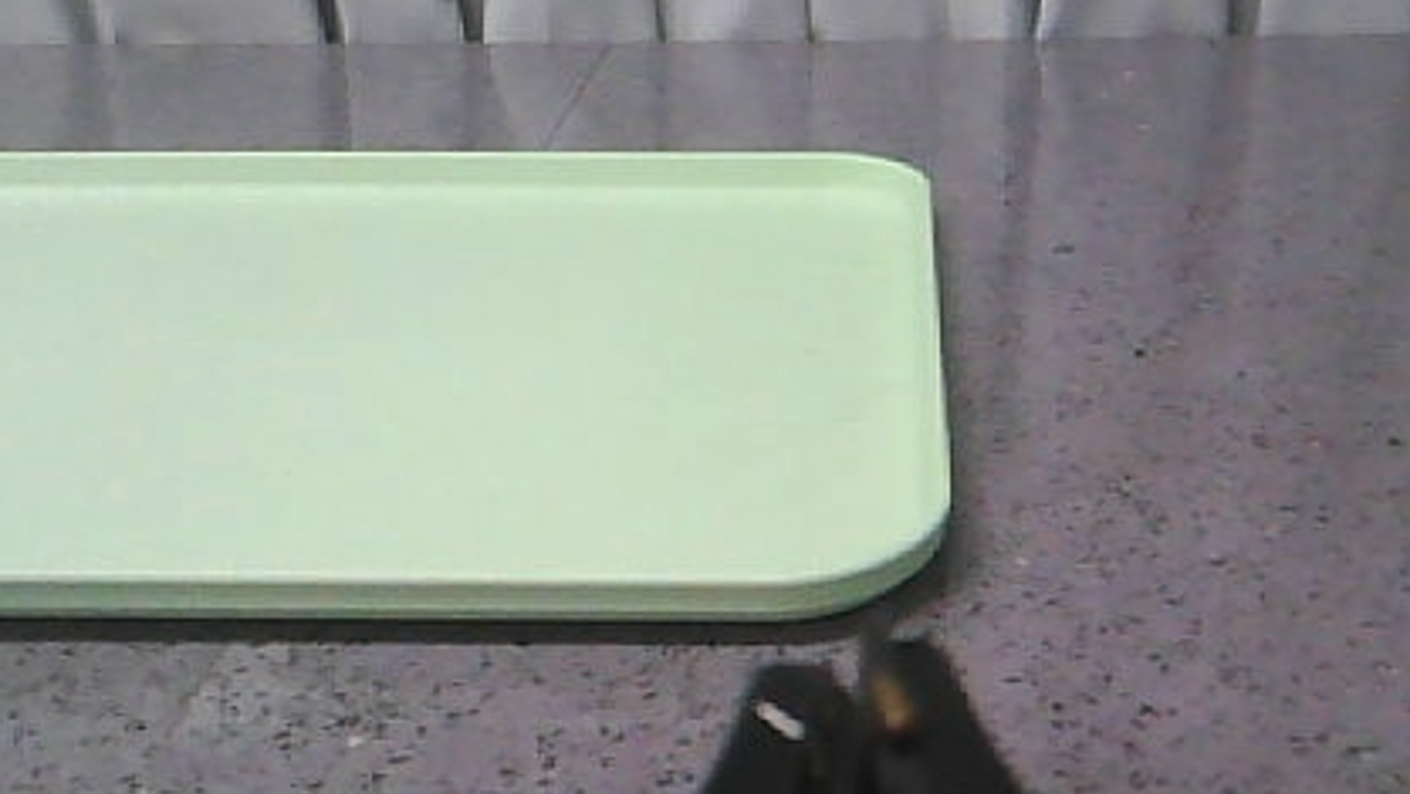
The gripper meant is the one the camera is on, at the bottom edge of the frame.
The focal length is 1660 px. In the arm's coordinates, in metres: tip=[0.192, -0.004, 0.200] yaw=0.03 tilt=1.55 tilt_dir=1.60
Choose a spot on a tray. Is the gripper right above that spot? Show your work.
Tray: at (62, 383)
Where the gripper would land: below the image
Error right in the image ≈ -0.190 m
Error up in the image ≈ 0.270 m
Image right, in the arm's axes = (cos(yaw), sin(yaw)) = (cos(0.03), sin(0.03)) = (1.000, 0.030)
Image up, in the arm's axes = (-sin(yaw), cos(yaw)) = (-0.030, 1.000)
Move = error right · image right + error up · image up = -0.190 · (1.000, 0.030) + 0.270 · (-0.030, 1.000) = (-0.198, 0.264) m
New position = tip + move = (0.192, -0.004) + (-0.198, 0.264) = (-0.006, 0.260) m
Distance to move = √((-0.198)² + 0.264²) = 0.330 m
Lined up (within 0.02 m)? 0.330 ≥ 0.02, so no
